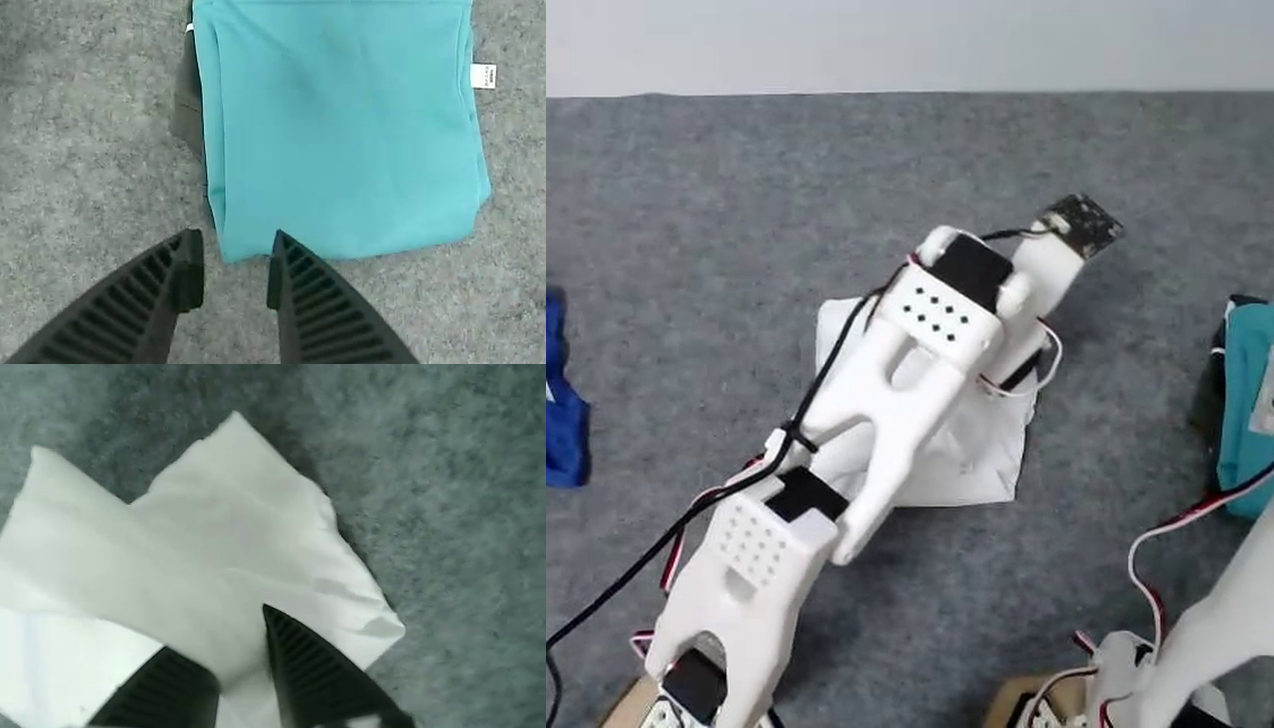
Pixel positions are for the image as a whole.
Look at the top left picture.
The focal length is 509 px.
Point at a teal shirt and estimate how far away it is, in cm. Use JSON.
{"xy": [340, 107], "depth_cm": 27.9}
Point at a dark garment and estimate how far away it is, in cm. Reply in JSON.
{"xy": [187, 107], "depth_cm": 29.5}
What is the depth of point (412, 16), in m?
0.284
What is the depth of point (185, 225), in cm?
30.3
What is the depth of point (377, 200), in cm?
27.3
